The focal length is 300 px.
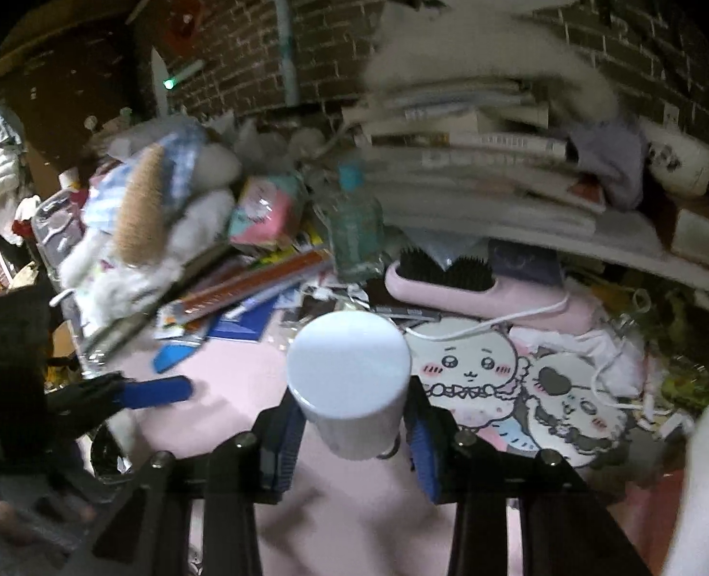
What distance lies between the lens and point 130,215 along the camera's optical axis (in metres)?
0.192

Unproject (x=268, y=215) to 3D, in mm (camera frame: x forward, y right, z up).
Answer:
(307, -94, 80)

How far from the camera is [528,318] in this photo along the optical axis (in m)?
0.213

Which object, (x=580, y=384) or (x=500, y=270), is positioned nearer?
(x=580, y=384)

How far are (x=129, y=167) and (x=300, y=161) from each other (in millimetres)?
264

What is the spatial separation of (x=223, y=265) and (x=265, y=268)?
0.235 feet

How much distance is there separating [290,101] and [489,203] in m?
0.562

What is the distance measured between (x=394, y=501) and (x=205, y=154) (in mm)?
339

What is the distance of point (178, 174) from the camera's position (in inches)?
9.46

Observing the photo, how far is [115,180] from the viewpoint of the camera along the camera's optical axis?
21.2 centimetres

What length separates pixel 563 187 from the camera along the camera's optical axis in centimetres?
20.6

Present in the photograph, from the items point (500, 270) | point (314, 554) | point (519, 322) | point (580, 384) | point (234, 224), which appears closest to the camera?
point (314, 554)

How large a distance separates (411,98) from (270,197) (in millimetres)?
189

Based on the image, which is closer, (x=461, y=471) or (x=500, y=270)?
(x=461, y=471)

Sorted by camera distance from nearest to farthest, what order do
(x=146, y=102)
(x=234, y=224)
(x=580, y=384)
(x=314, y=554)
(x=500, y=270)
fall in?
(x=314, y=554)
(x=580, y=384)
(x=500, y=270)
(x=234, y=224)
(x=146, y=102)

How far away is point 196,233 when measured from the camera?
265 mm

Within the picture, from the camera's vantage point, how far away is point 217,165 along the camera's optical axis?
0.275 meters

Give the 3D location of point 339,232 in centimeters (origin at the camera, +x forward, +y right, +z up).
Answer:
(26.7, -1.4, 5.1)

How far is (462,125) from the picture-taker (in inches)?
10.01

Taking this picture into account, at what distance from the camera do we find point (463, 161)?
253mm

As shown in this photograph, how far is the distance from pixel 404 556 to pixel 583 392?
0.174m

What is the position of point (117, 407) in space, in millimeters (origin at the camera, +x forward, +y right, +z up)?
(138, -160, -77)

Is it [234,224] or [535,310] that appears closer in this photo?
[535,310]
